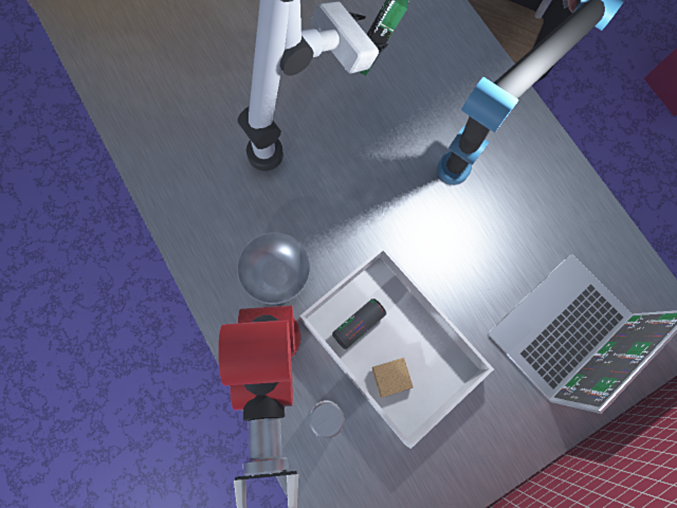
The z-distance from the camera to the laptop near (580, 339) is 4.1 feet.
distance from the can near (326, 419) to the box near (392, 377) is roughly 0.6 feet
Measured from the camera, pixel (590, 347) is 4.0 feet away.
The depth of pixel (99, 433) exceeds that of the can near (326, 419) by 2.8 feet.
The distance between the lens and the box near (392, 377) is 3.8 feet.
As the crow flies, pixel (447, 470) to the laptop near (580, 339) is 1.5 feet.
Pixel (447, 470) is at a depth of 3.8 feet.
